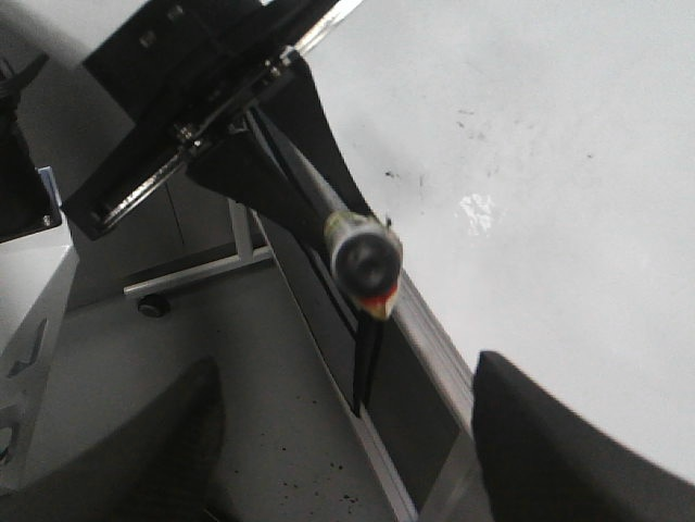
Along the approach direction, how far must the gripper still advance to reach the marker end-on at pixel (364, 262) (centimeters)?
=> Something like 5.0 cm.
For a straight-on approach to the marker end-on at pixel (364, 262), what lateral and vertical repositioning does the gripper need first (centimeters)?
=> Correction is 0.4 cm right and 1.1 cm up.
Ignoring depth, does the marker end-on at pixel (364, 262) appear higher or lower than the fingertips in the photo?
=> In the photo, the marker end-on at pixel (364, 262) appears higher than the fingertips.
